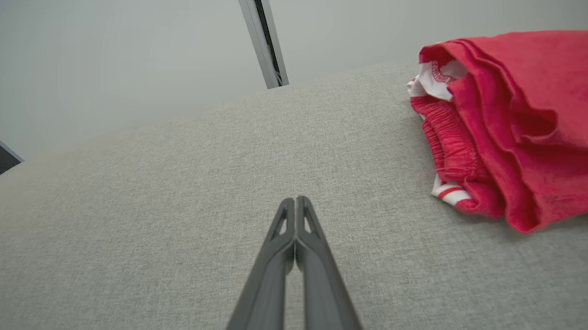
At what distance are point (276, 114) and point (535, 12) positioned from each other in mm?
736

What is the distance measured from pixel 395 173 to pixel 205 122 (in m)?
0.269

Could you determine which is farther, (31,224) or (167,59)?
(167,59)

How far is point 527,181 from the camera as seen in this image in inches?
4.44

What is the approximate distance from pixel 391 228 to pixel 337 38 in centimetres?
60.0

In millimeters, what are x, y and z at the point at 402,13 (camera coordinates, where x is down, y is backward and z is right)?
(-367, -580, 261)

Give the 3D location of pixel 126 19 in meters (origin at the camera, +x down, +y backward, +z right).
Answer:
(-0.360, -0.577, -0.414)

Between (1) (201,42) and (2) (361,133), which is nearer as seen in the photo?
(2) (361,133)

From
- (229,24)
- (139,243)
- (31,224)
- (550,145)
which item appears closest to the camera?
(550,145)

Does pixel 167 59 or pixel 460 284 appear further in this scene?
pixel 167 59

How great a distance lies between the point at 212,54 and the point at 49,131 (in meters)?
0.646

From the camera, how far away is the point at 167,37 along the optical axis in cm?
60.7

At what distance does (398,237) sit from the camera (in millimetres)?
142

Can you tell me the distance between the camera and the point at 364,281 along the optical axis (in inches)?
5.01

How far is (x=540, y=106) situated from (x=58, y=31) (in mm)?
917

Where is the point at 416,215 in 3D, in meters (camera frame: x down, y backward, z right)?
(0.033, -0.149, 0.080)

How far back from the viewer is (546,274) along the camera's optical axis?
0.362 feet

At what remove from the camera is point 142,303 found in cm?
14.6

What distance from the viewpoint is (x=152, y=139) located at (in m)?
0.343

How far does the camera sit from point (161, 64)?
64.5 cm

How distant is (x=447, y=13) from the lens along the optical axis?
1.883 ft

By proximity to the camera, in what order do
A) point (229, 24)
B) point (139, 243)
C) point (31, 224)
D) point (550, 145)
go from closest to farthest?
point (550, 145) < point (139, 243) < point (31, 224) < point (229, 24)

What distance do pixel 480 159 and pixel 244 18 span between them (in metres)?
0.621
